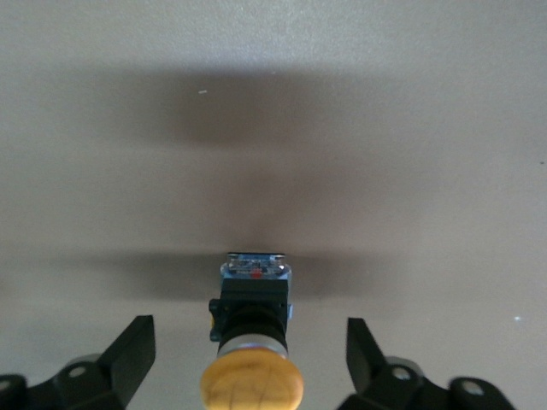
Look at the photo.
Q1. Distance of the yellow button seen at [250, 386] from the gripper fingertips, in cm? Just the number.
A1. 4.9

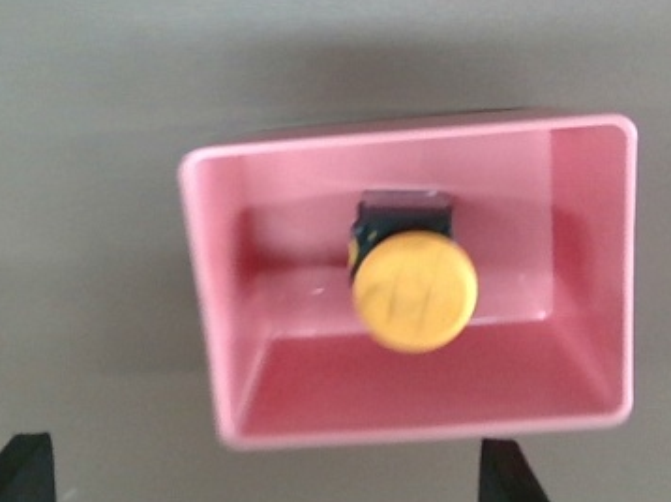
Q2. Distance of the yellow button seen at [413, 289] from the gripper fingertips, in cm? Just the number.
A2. 8.5

